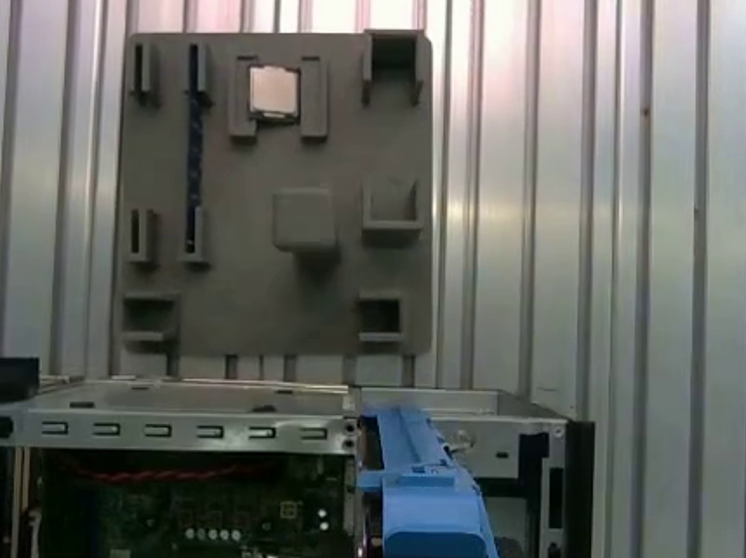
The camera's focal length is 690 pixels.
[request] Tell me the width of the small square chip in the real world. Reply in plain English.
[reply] Probably around 32 mm.
